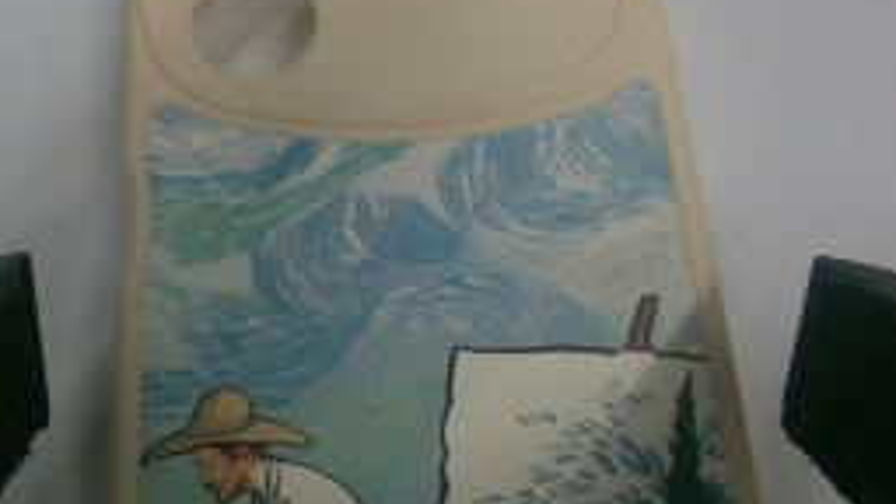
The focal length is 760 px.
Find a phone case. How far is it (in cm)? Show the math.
Pixel: (432, 439)
Opposite edges: (135, 231), (702, 228)
Size in the image = √((702 − 135)² + (231 − 228)²) = 567 px
True size ≈ 7.8 cm
Depth = focal length × true size ÷ size in the image = 760 × 7.8 ÷ 567 = 10.5 cm
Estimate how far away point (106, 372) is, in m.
0.110
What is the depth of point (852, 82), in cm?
12.6
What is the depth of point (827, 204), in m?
0.119
